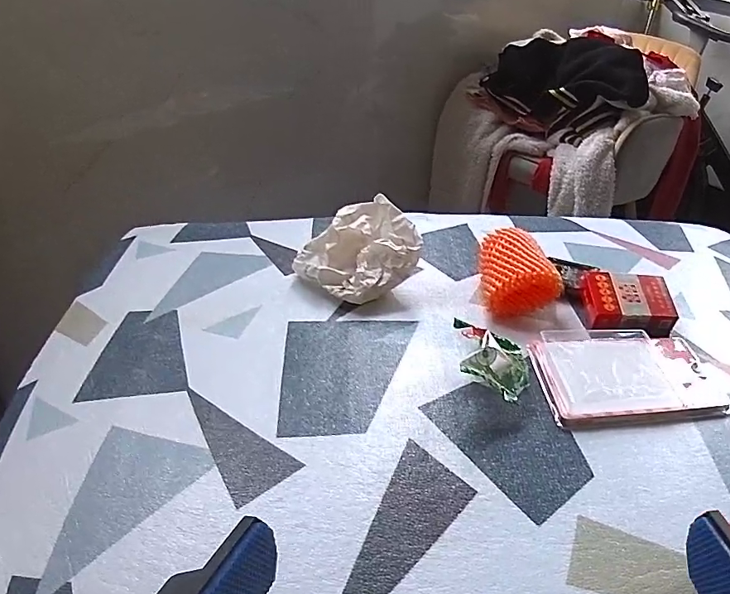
1. Between the spot at (448, 0) and the spot at (372, 263), which is at greater depth?
spot at (448, 0)
2. What's the depth to the spot at (247, 184) (mm)? Just the number.
1245
3. From the camera's viewpoint, is the spot at (99, 217) closer in than the spot at (642, 249)? Answer yes or no.
no
